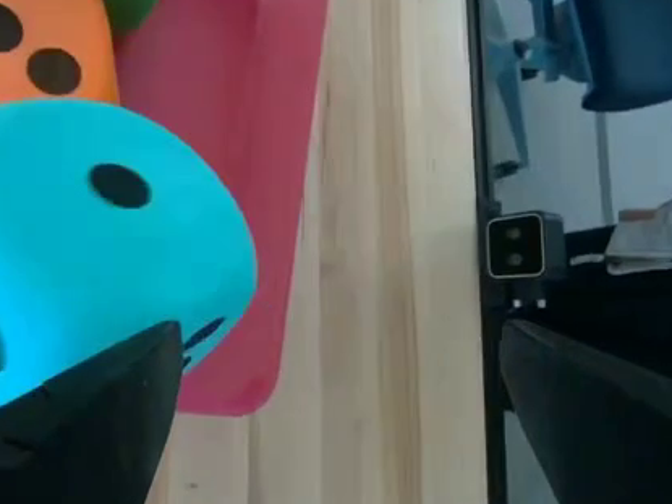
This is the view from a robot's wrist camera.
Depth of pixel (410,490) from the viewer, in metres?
The camera is 0.342 m from pixel (410,490).
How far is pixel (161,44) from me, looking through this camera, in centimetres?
It's about 27.4 cm away.
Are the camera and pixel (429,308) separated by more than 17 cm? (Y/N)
Y
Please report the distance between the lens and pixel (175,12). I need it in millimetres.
It's roughly 281 mm from the lens.
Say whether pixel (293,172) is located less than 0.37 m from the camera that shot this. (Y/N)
Y
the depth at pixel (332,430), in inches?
Approximately 12.3 in.
